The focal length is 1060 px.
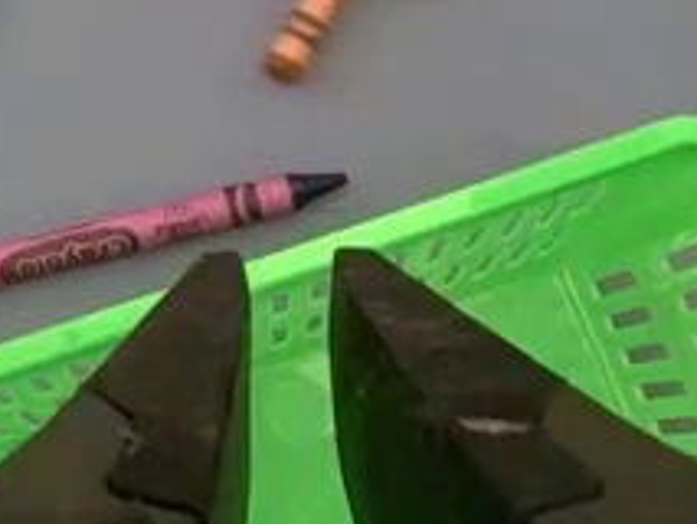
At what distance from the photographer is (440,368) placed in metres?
0.08

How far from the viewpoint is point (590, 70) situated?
0.775ft

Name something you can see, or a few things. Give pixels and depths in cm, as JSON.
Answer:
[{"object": "green tray", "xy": [577, 322], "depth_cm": 22.6}]

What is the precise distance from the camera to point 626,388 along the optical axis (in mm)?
225

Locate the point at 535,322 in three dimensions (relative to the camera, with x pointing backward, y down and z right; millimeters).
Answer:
(-225, 11, 36)

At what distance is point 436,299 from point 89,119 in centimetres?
14.5

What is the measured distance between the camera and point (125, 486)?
0.06 metres

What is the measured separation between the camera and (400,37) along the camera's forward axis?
23.2cm

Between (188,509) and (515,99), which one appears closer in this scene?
(188,509)

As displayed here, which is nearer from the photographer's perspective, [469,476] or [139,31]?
[469,476]

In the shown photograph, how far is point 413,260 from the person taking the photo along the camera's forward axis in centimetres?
18.2

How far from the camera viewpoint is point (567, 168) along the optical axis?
0.17 metres

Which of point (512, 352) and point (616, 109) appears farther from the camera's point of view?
point (616, 109)

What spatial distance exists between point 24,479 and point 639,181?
14.2 centimetres

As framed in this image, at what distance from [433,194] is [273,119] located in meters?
0.04

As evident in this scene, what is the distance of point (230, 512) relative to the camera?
7.8cm

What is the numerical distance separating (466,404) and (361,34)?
0.547ft

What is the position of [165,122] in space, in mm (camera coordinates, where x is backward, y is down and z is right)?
(-223, -30, -39)
